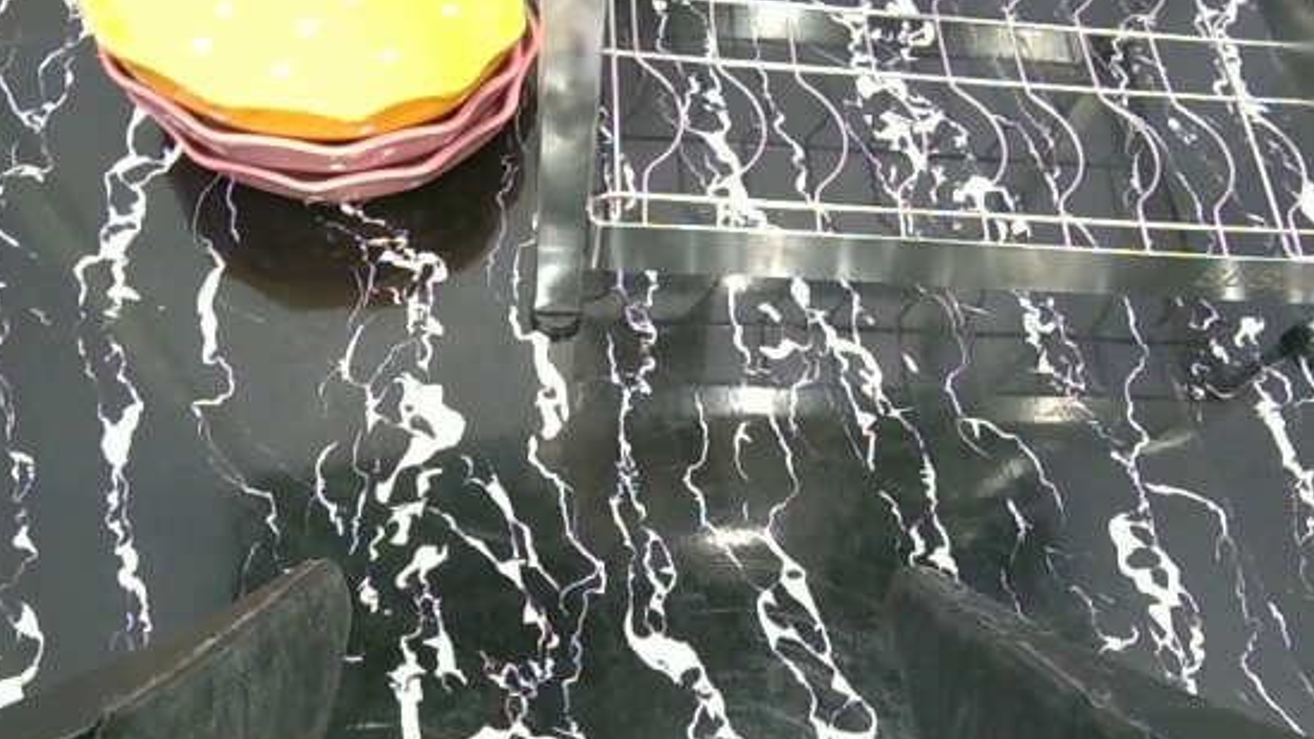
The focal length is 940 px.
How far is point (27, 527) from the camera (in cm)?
36.3
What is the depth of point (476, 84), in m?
0.404
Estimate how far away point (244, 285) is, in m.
0.415
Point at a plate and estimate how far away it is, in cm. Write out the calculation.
Pixel: (290, 10)
Endpoints: (82, 11), (524, 11)
Size in pixels = 524 − 82 = 442 px
Physical size ≈ 18.3 cm
Distance from the camera = focal length × physical size / size in pixels = 940 × 18.3 / 442 = 38.9 cm
